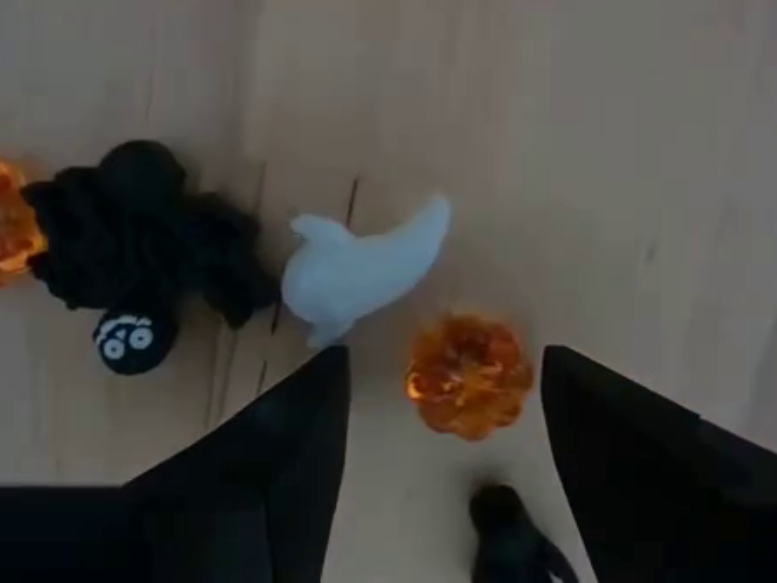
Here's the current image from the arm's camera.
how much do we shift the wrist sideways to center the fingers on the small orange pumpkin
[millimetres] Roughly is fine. About 4 mm right.
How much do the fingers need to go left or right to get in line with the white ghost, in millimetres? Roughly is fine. 16 mm left to line up with the white ghost.
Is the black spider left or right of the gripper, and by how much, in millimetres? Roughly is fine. Roughly 50 mm left for the black spider.
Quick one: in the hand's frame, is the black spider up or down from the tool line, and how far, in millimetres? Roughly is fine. Approximately 28 mm up.
